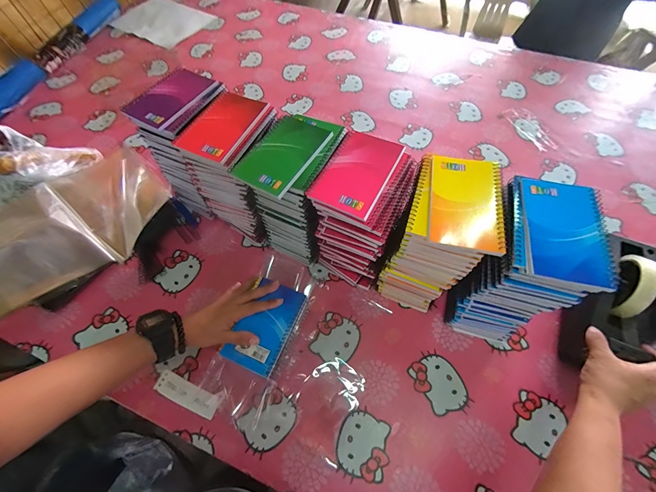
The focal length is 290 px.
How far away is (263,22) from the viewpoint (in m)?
1.001

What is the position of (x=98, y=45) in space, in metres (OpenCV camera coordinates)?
(-0.741, -0.646, 0.949)

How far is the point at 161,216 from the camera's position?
1.806 feet

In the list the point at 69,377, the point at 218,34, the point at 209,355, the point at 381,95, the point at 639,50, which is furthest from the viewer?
the point at 639,50

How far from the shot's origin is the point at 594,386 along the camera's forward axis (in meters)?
0.364

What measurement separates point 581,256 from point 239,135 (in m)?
0.440

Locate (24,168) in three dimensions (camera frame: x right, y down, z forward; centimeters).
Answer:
(-60.3, -15.4, 58.3)

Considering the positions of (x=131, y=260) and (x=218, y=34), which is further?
(x=218, y=34)

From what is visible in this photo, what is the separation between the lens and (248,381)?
460 millimetres

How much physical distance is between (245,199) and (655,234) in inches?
30.72

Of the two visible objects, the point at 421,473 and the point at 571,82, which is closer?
the point at 421,473

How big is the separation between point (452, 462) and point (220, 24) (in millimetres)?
1296

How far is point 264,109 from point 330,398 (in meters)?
0.450

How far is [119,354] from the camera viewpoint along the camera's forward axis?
0.356 m

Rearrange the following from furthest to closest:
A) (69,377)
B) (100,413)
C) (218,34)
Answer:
(100,413) > (218,34) > (69,377)

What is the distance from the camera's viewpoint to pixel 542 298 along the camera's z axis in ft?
1.165

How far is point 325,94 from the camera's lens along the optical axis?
0.794 m

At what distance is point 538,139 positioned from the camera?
27.65 inches

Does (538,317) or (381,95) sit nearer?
(538,317)

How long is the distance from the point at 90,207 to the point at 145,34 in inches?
26.33

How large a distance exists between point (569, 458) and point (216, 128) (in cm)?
56.6

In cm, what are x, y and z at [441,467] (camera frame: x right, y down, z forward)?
(15.8, 30.8, 40.9)

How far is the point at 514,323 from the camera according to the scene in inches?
16.92
